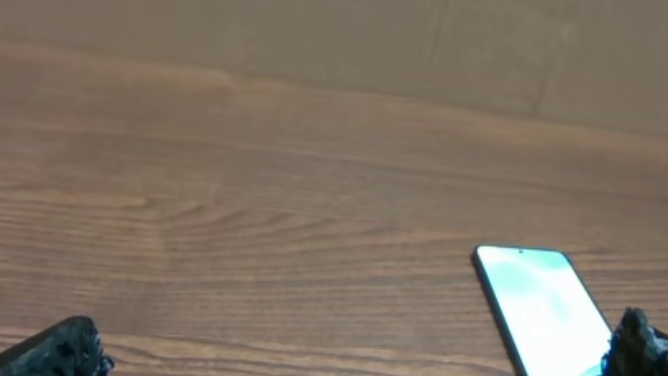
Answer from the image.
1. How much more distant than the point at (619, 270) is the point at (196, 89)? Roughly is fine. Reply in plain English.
5 inches.
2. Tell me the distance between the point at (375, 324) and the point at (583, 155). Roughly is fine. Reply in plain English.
Around 15 inches, point to point.
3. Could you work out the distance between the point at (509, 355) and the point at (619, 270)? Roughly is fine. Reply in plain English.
Roughly 6 inches.
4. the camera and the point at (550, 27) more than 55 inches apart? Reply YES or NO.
NO
